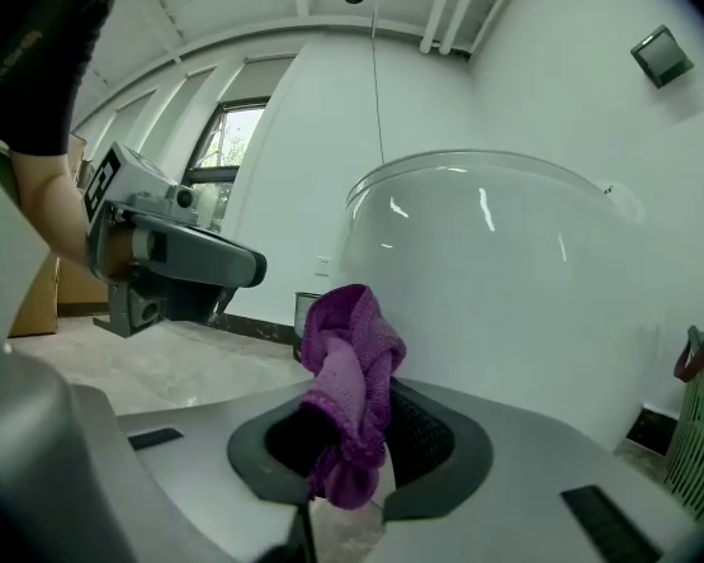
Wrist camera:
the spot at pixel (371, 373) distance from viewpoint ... 92 mm
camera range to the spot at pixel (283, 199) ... 948 mm
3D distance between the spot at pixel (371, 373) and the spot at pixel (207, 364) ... 701 mm
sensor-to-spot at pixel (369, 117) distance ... 977 mm
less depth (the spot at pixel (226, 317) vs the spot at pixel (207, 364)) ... The spot at pixel (207, 364)
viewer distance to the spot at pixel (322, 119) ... 975 mm
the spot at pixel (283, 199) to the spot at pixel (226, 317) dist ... 691 mm
